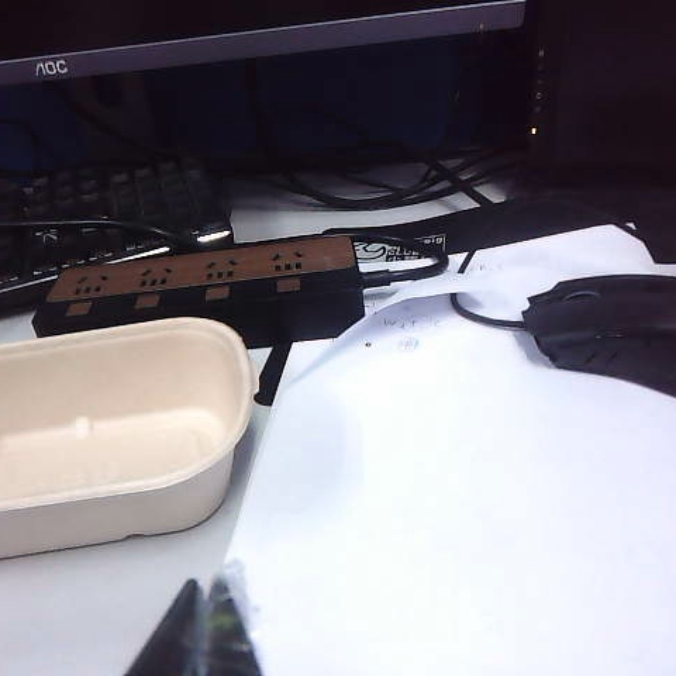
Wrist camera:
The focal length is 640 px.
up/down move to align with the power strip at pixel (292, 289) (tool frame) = Down 87 mm
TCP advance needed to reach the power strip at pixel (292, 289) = 264 mm
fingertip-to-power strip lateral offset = Right 19 mm
